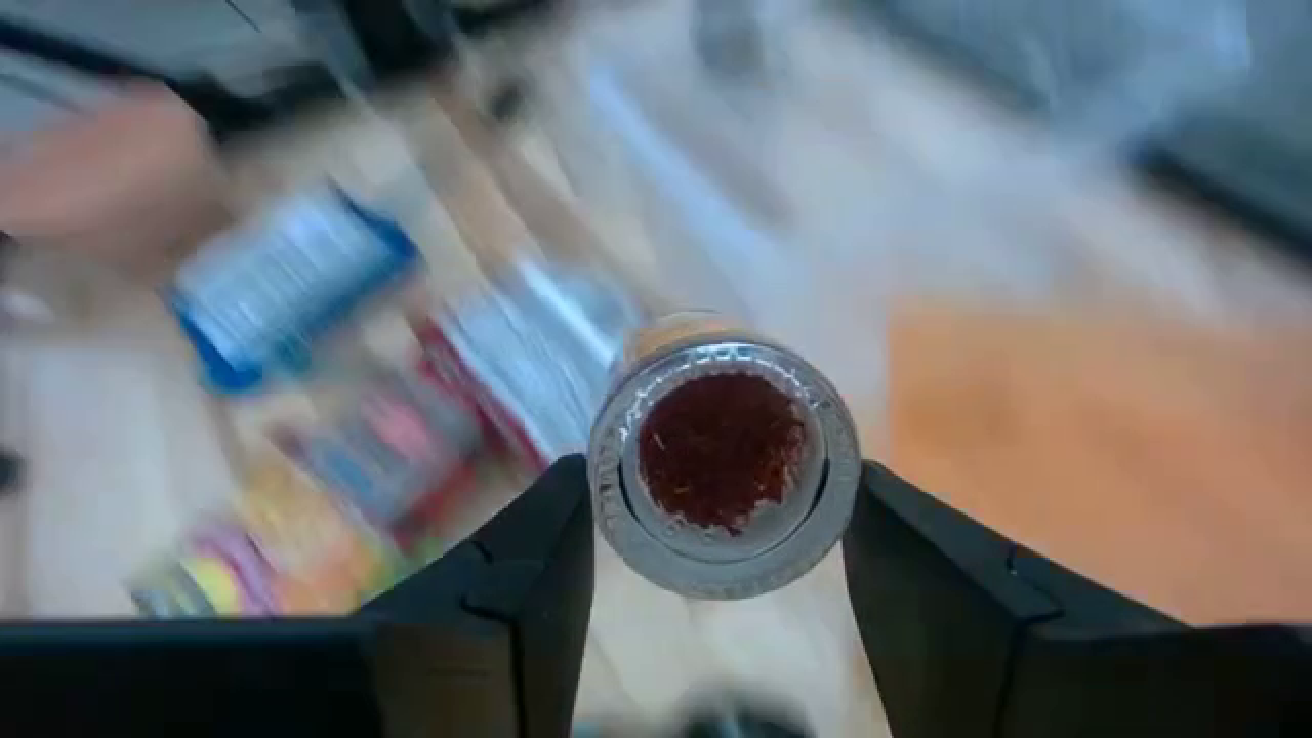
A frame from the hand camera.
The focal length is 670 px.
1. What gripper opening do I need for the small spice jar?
0.039 meters
